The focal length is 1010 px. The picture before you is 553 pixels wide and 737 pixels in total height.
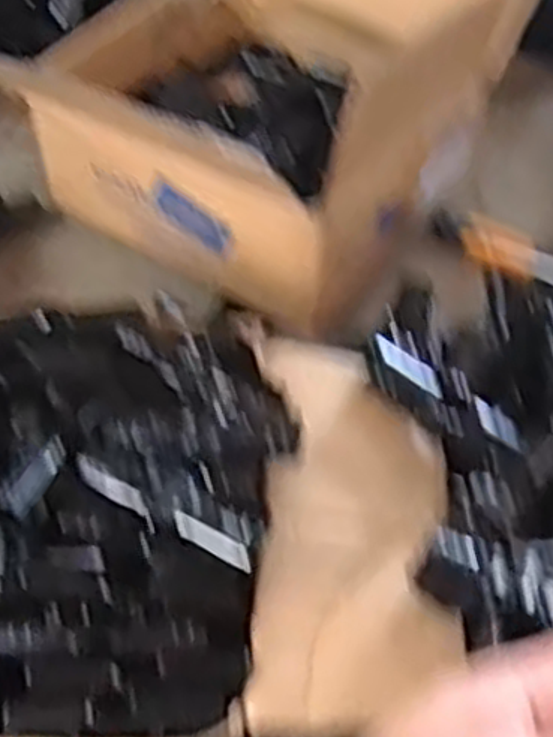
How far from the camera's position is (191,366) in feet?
2.375

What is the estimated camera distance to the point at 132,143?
2.730 ft

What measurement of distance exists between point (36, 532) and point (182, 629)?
0.386ft

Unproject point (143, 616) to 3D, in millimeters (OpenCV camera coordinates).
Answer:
(-79, 146, 623)

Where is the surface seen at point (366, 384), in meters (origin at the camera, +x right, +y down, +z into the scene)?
(0.068, 0.011, 0.760)

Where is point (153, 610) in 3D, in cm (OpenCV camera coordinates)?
(-7.3, 14.4, 62.6)

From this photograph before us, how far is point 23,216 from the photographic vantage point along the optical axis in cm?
100.1

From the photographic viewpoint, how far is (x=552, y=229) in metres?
0.994

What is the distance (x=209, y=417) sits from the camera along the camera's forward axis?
2.274 feet

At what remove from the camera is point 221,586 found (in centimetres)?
62.9

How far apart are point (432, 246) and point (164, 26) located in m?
0.355

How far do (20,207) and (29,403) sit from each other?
0.342 metres

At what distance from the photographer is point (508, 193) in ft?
3.344

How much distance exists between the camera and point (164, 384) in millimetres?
743

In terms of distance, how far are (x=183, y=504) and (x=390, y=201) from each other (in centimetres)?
34.0

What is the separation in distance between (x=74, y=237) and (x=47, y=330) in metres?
0.319

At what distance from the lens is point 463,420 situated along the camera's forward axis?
718 mm

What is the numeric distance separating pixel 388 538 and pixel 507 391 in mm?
170

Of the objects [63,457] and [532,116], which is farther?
[532,116]

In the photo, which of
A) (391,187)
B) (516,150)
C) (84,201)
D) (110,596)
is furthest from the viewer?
(516,150)

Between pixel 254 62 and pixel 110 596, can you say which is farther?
pixel 254 62

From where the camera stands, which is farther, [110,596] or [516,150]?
[516,150]

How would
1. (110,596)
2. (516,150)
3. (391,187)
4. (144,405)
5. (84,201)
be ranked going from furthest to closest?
(516,150)
(84,201)
(391,187)
(144,405)
(110,596)
